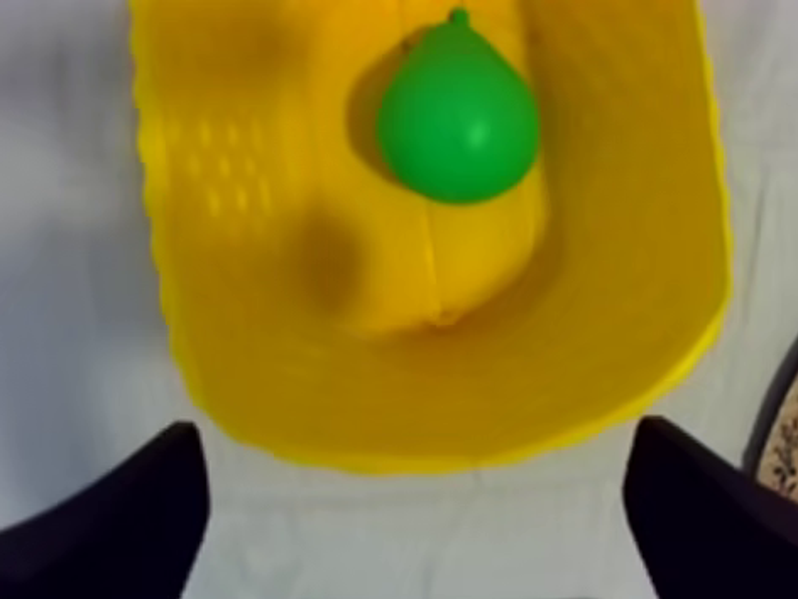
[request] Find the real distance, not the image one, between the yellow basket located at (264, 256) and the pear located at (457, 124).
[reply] 103 millimeters
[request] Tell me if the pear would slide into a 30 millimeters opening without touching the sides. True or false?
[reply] false
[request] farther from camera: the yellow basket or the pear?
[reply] the yellow basket
